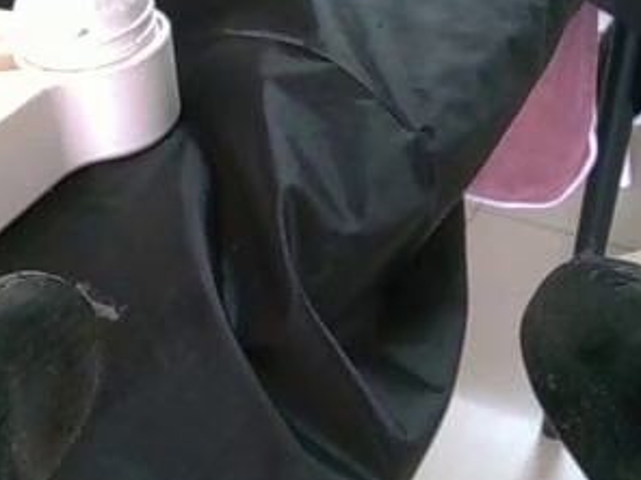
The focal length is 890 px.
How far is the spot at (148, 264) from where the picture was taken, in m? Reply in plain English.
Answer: From where the picture was taken, the spot at (148, 264) is about 0.255m away.
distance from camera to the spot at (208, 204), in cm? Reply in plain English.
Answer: The z-distance from the camera to the spot at (208, 204) is 28.3cm.
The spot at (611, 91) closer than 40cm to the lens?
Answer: no
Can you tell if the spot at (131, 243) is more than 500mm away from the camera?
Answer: no
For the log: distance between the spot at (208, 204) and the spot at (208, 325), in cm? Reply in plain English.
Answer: The 3D distance between the spot at (208, 204) and the spot at (208, 325) comes to 5.2cm.
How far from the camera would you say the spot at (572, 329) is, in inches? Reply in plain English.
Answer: Relative to the camera, the spot at (572, 329) sits at a depth of 3.7in.
